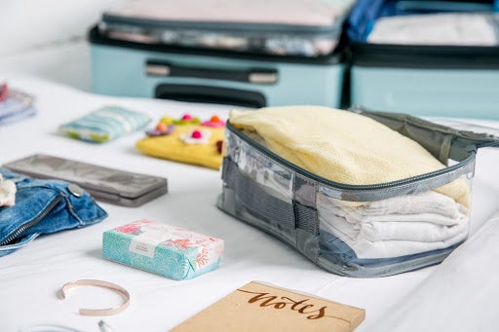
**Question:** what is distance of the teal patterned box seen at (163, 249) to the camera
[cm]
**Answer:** Approx. 106.1 centimeters

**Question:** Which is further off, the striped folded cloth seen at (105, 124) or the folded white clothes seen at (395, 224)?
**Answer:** The striped folded cloth

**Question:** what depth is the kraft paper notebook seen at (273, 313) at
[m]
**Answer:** Approx. 0.991 meters

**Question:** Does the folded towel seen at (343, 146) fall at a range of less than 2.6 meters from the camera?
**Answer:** Yes

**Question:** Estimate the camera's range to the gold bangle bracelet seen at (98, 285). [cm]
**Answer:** Approx. 104.4 centimeters

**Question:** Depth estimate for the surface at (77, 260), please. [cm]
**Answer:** Approx. 109.6 centimeters

